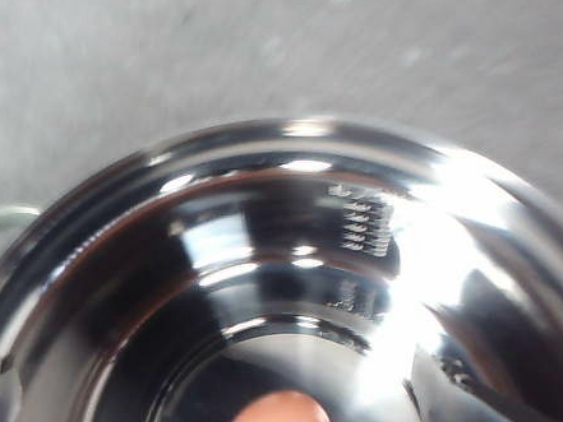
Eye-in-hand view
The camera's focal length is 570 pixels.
What's the lateral misalignment of the steamer at column 364, row 247 relative to the jaws, in mm? A rough figure will do. Digits only. Count left as positive. -> -63
What's the forward offset of the steamer at column 364, row 247 from the fingertips along the tool axis, in mm? A rough figure will do. Digits only. -> 120
